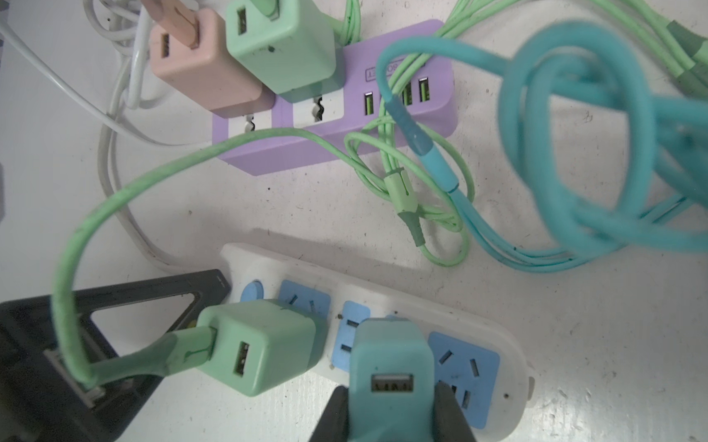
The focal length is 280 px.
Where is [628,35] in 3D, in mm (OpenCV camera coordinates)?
(143, -91, 137)

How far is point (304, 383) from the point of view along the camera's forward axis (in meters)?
0.180

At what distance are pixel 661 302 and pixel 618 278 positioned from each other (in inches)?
0.78

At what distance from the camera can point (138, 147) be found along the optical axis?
0.928 ft

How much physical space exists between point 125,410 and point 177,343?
5.4 cm

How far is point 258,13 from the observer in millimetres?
131

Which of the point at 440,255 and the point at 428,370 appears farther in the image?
the point at 440,255

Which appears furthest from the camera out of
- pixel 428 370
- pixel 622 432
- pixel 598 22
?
pixel 598 22

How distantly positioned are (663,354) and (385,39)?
0.660 ft

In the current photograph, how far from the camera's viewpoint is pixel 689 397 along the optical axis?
103 mm

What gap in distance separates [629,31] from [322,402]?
0.263 meters

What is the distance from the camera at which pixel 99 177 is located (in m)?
0.293

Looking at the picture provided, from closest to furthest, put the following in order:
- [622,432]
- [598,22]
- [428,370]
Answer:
[428,370], [622,432], [598,22]

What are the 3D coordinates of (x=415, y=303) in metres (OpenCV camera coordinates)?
(0.032, 0.039, 0.135)

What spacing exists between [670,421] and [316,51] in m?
0.229

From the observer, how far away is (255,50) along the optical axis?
133 millimetres

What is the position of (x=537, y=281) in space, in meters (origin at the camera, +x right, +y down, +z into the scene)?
(0.097, 0.030, 0.135)

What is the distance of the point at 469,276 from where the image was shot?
149mm

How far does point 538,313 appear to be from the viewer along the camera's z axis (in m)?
0.133

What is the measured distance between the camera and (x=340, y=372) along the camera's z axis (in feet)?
0.471

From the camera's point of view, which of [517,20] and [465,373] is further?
[517,20]

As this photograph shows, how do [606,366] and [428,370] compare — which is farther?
[606,366]

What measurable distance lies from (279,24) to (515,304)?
0.167 metres
